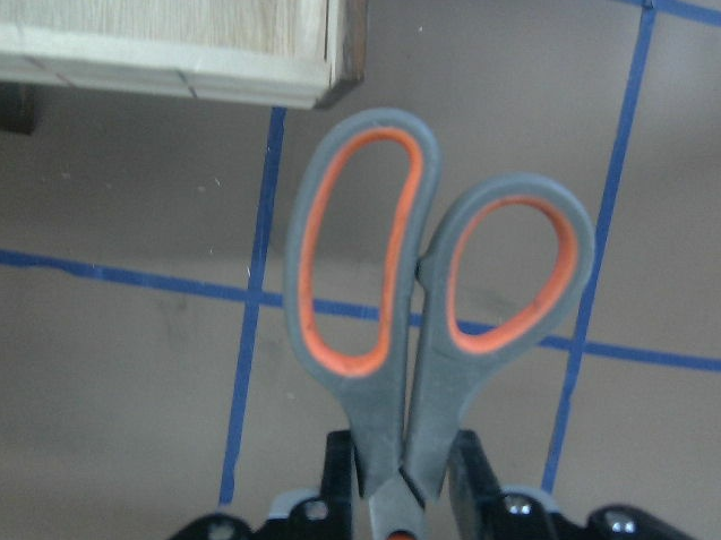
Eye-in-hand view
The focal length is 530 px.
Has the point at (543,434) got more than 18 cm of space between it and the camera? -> yes
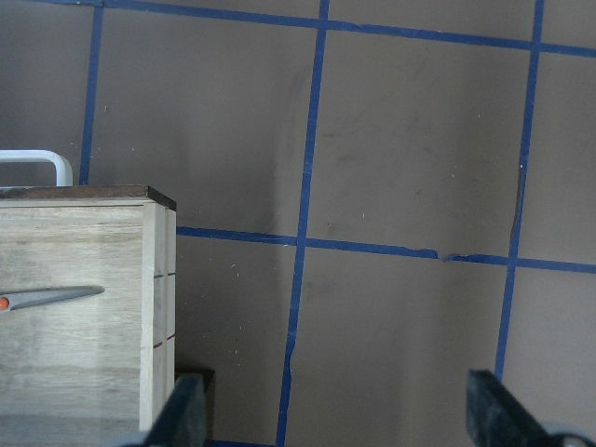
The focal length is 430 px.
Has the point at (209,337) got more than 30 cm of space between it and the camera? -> yes
